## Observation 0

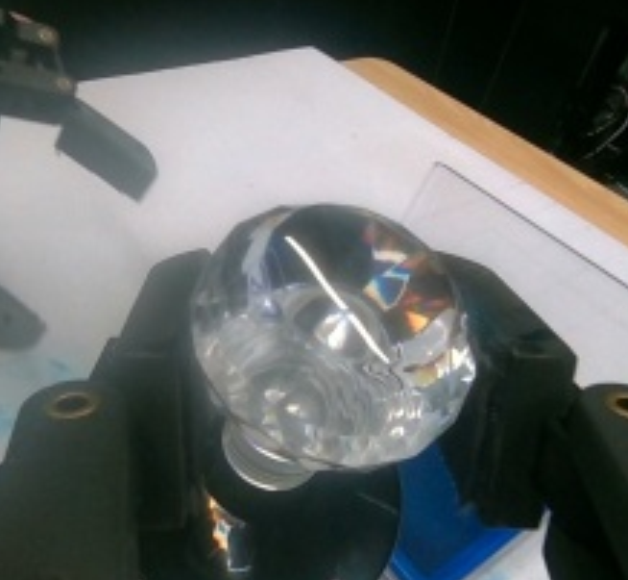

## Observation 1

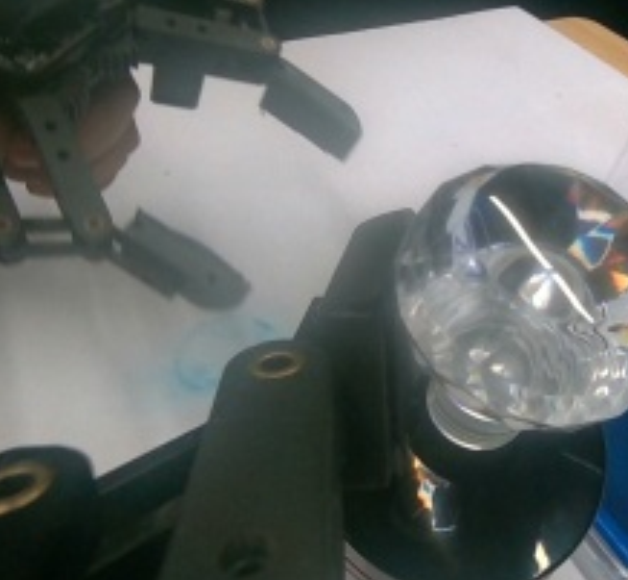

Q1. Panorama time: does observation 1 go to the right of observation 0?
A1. no

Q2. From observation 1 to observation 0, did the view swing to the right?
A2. yes

